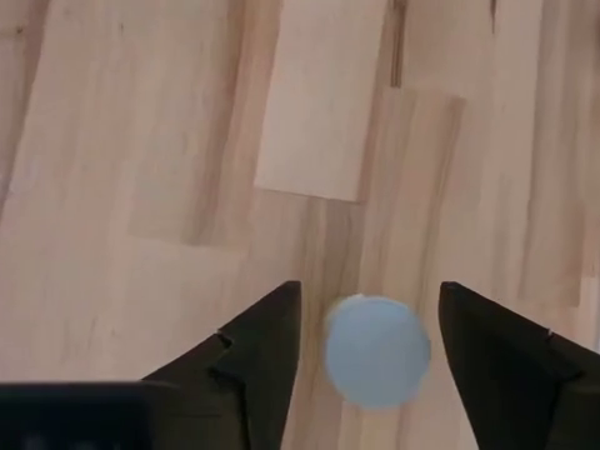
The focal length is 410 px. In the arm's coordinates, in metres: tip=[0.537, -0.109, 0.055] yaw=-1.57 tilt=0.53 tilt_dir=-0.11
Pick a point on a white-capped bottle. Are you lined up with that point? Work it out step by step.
White-capped bottle: at (375, 350)
Spot straight below the gripper: (377, 296)
Error right in the image ≈ -0.002 m
Error up in the image ≈ -0.013 m
Image right, in the arm's axes = (cos(yaw), sin(yaw)) = (cos(-1.57), sin(-1.57)) = (0.001, -1.000)
Image up, in the arm's axes = (-sin(yaw), cos(yaw)) = (1.000, 0.001)
Move = error right × image right + error up × image up = -0.002 × (0.001, -1.000) + (-0.013) × (1.000, 0.001) = (-0.013, 0.002) m
Target = tip + move = (0.537, -0.109) + (-0.013, 0.002) = (0.524, -0.107) m
Length of the move = √((-0.013)² + 0.002²) = 0.013 m
Lined up (within 0.02 m)? 0.013 < 0.02, so yes
